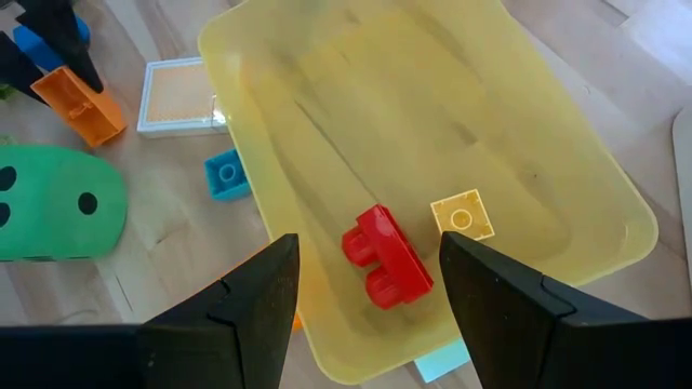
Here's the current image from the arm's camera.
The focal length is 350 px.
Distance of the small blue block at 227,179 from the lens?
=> 27 cm
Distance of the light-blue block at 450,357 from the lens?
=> 21 cm
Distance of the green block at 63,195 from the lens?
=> 25 cm
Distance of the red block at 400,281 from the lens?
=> 22 cm
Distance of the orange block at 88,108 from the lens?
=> 30 cm
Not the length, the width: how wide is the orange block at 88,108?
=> 3 cm
